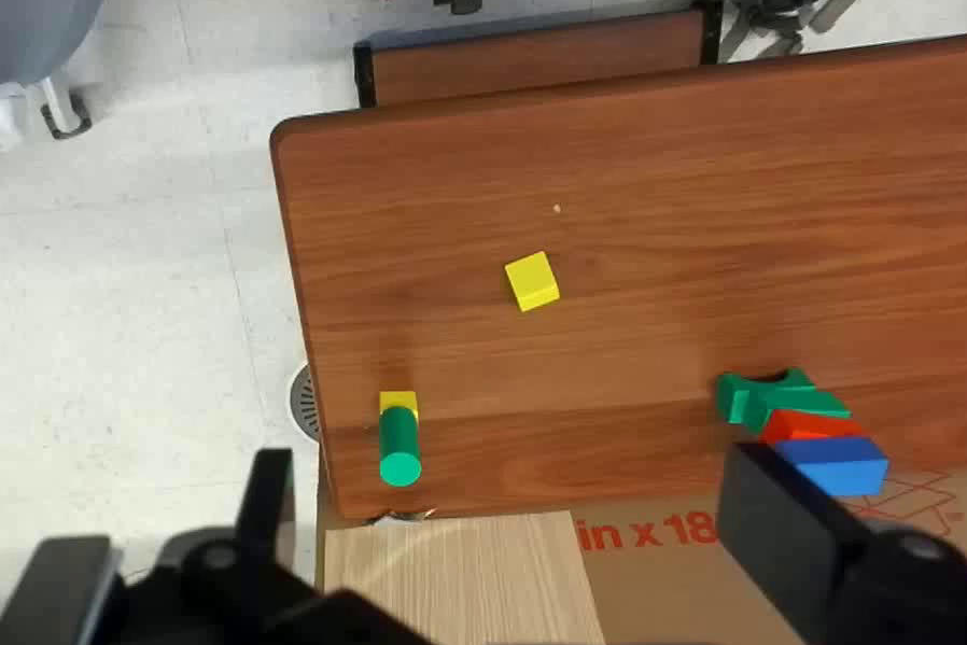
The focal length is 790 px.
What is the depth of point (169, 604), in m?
0.111
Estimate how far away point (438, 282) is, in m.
0.583
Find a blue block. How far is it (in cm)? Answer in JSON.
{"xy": [837, 471], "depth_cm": 54.5}
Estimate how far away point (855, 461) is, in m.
0.540
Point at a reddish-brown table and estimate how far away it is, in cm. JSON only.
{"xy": [767, 212], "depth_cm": 55.3}
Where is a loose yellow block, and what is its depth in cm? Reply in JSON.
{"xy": [533, 280], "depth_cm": 57.1}
